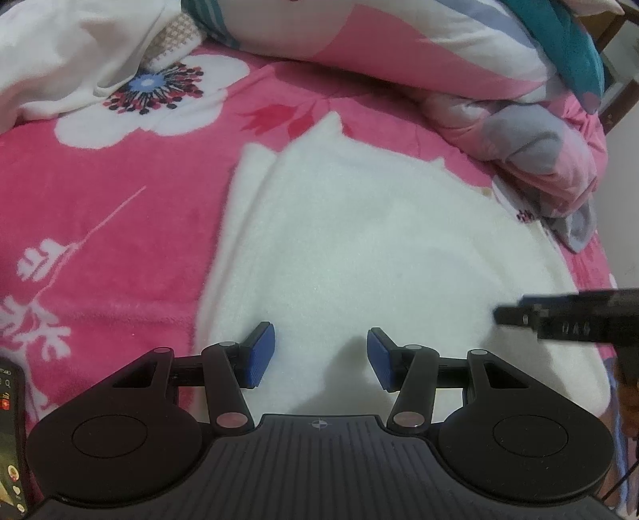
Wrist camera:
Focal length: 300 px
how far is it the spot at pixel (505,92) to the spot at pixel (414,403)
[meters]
roughly 0.452 m
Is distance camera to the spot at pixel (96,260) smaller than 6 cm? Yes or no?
no
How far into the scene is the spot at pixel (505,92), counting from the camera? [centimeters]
roughly 32.2 cm
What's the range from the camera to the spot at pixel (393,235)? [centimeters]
roughly 23.5 cm
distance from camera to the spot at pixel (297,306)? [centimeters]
roughly 17.5 cm
